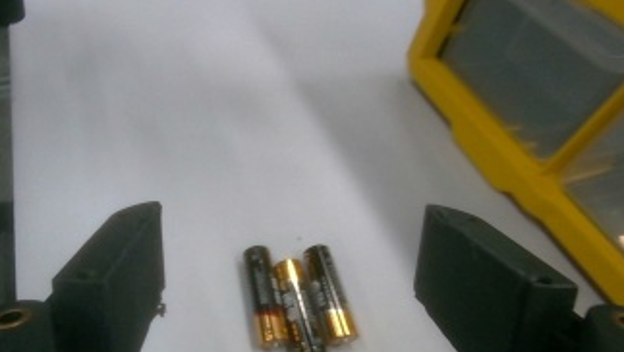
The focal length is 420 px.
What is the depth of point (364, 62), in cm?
34.1
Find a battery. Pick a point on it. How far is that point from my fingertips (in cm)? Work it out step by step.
Where the fingertips would meet: at (285, 225), depth ≈ 11.2 cm
Battery: at (339, 331), depth ≈ 18.7 cm
Forward = object depth - fingertip depth = 18.7 - 11.2 = 7.5 cm
Right of the fingertips ≈ 3.0 cm
Down from the fingertips ≈ 5.2 cm
Distance = √(forward² + right² + down²) = √(7.5² + 3.0² + 5.2²) = 9.6 cm
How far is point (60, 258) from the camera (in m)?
0.21
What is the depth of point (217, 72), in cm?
31.1
